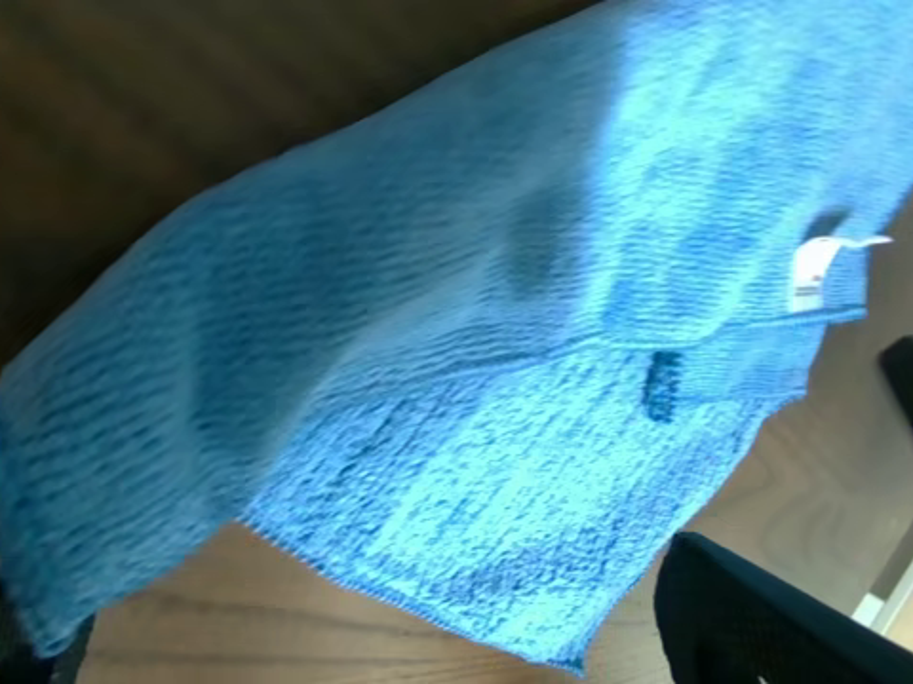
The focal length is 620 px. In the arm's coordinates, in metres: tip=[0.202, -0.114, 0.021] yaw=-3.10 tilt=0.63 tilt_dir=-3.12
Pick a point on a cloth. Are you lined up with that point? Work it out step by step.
Cloth: pixel (436, 358)
Going straight down, the gripper lands at: (266, 457)
Offset right in the picture ≈ 0.034 m
Offset up in the picture ≈ 0.016 m
Picture right, in the arm's axes = (cos(yaw), sin(yaw)) = (cos(-3.10), sin(-3.10)) = (-0.999, -0.042)
Picture up, in the arm's axes = (-sin(yaw), cos(yaw)) = (0.042, -0.999)
Move = offset right * picture right + offset up * picture up = 0.034 * (-0.999, -0.042) + 0.016 * (0.042, -0.999) = (-0.033, -0.017) m
Target = tip + move = (0.202, -0.114) + (-0.033, -0.017) = (0.169, -0.131) m
Length of the move = sqrt((-0.033)^2 + (-0.017)^2) = 0.037 m
Lined up (within 0.02 m)? 0.037 >= 0.02, so no
